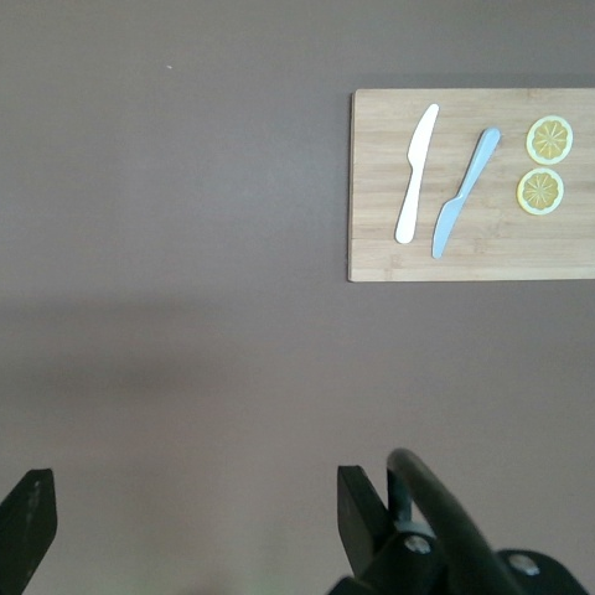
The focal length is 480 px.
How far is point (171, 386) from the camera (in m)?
0.647
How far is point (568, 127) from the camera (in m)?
0.592
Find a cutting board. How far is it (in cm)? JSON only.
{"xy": [498, 242], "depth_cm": 61.2}
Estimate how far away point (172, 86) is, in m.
0.596
